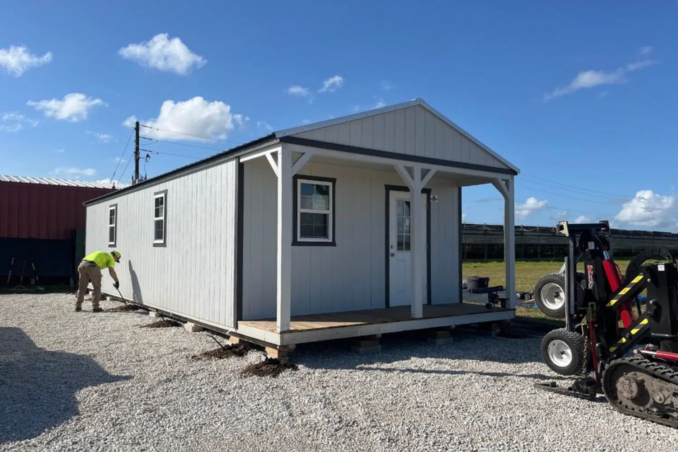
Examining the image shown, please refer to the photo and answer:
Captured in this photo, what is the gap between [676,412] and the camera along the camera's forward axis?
3963 millimetres

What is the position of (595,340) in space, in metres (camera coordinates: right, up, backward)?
(2.29, -1.02, -4.78)

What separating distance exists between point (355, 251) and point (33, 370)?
452 cm

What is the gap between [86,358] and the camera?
643 centimetres

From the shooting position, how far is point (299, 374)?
5.70m

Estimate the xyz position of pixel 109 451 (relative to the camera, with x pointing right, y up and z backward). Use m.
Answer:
(-1.53, -1.51, -3.57)

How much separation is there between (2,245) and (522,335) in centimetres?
1535

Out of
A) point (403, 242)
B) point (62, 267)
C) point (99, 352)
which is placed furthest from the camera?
point (62, 267)

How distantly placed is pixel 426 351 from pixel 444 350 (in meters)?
0.27

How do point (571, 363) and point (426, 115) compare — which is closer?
point (571, 363)

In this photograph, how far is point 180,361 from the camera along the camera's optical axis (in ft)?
20.5

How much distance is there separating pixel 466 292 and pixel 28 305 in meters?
10.6

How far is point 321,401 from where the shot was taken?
185 inches

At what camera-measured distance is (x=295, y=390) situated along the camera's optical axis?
16.7 feet

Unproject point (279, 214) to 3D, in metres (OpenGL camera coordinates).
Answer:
(-0.69, 0.14, -6.19)

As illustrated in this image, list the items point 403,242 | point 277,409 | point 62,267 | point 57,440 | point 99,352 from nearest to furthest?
point 57,440 < point 277,409 < point 99,352 < point 403,242 < point 62,267

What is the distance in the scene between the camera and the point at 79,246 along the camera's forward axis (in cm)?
1656

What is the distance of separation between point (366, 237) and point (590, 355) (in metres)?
4.17

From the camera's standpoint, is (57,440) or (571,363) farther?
(571,363)

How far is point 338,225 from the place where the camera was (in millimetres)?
8141

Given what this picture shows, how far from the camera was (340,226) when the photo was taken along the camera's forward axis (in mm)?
8164

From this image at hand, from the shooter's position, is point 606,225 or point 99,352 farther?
point 99,352

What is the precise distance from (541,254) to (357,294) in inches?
923
